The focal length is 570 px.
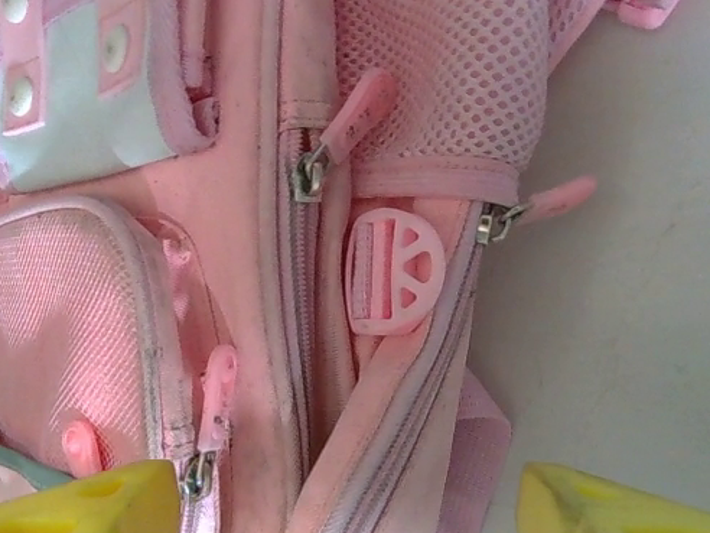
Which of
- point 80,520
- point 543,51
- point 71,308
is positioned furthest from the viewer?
point 71,308

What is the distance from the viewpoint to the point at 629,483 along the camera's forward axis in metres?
0.17

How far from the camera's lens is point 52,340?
182 millimetres

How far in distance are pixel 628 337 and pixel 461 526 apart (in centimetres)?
8.7

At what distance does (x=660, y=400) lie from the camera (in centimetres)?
16.3

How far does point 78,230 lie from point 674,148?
0.17 metres

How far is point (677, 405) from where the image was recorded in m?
0.16

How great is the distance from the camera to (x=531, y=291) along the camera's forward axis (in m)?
0.18

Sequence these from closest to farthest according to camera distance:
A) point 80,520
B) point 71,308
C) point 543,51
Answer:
point 80,520
point 543,51
point 71,308

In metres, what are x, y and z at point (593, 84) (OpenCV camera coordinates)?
(0.072, -0.055, 0.174)

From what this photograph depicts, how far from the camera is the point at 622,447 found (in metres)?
0.17

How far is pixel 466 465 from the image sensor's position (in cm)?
19.3

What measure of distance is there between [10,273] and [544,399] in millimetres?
190

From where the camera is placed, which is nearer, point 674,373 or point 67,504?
point 67,504

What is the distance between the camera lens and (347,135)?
5.51 inches

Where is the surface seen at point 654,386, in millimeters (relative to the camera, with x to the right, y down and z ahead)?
(87, 35, 164)

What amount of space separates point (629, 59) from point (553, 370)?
9.6 cm

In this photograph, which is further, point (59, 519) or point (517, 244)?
point (517, 244)

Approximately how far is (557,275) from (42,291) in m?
0.17

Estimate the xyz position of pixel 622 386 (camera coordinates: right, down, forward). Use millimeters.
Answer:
(80, 36, 169)

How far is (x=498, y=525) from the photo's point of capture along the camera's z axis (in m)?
0.19

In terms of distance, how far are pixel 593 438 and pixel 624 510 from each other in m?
0.11

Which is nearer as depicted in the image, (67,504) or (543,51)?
(67,504)
